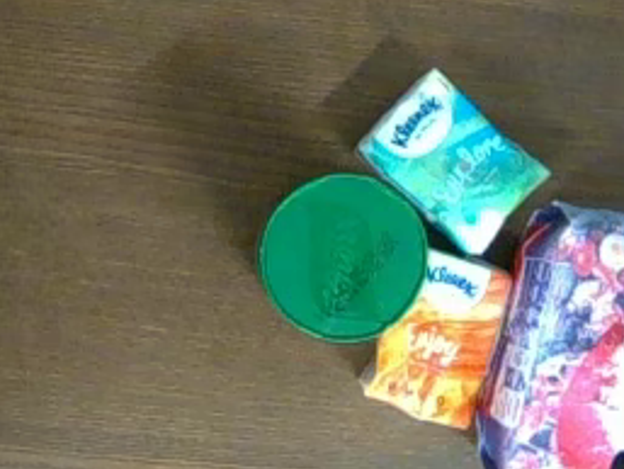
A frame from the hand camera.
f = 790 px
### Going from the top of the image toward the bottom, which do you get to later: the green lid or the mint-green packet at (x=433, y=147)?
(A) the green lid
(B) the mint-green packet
A

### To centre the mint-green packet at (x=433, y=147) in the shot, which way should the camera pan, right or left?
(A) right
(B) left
A

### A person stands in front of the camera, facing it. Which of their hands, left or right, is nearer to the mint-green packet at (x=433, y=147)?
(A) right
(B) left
B

